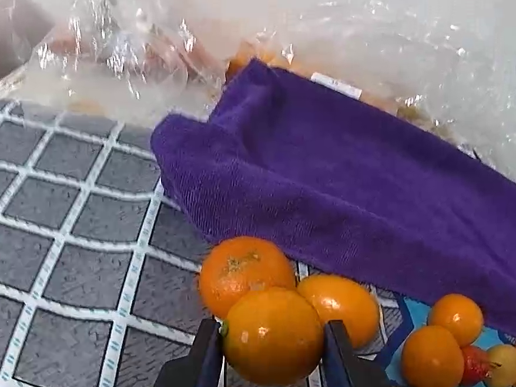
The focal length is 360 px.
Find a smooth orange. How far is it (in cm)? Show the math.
Pixel: (240, 266)
Edges: (198, 289), (283, 254)
Apparent span = sqrt((283 - 198)^2 + (289 - 254)^2) = 92 px
Actual span: about 3.9 cm
Depth = focal length * actual span / apparent span = 360 * 3.9 / 92 = 15.3 cm
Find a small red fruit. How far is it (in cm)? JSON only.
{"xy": [478, 364], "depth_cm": 16.2}
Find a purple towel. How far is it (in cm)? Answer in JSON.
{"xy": [292, 162], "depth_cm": 26.1}
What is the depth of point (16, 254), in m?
0.139
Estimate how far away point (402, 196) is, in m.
0.285
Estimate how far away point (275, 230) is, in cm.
18.5
